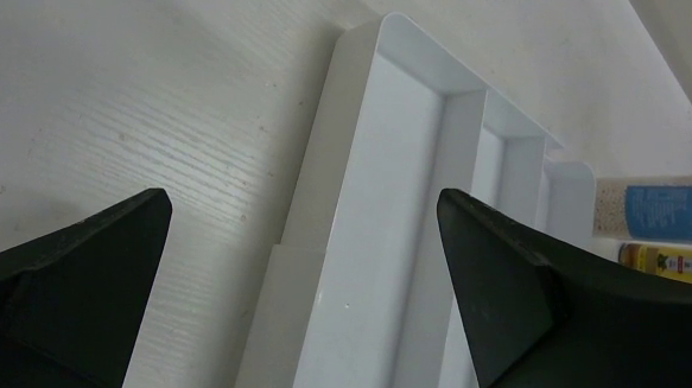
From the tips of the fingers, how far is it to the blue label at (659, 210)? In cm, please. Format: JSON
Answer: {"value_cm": 38.6}
